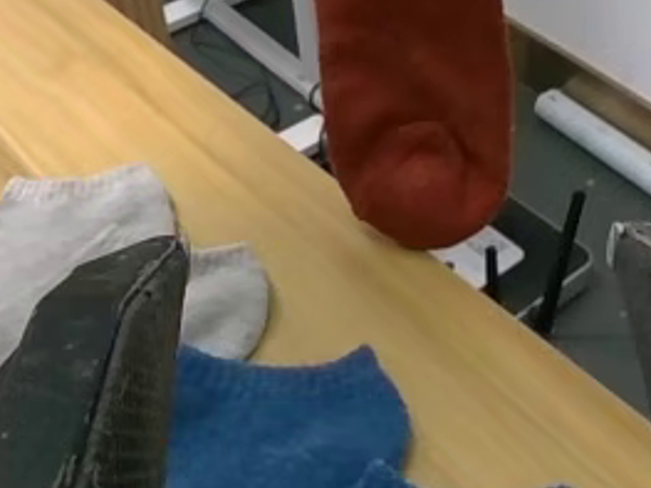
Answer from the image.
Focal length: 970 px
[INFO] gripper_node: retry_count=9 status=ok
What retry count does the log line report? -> 9 retries
Is the red sock at (407, 38) nearer than 510 millimeters to the camera or not? Answer in JSON. -> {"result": true}
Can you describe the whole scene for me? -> Several socks in grey, blue and rusty red are at a light wooden table, with the red one hanging near the table's far edge. Dark gripper fingers show at the left and right sides of the view. Beyond the table, a device with black antennas, some cables and white pipe-like or frame pieces can be seen near the floor.
How far into the scene is the spot at (50, 261), counting from the camera in mm? Answer in JSON. -> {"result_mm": 404}
How far is the spot at (582, 92) away from the red sock at (407, 38) in mm? Answer in JSON. -> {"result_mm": 1058}
Range to the spot at (496, 310) in mm? Answer in JSON. -> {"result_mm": 382}
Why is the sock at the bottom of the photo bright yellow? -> It's blue, not yellow.
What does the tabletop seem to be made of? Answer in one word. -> Wood
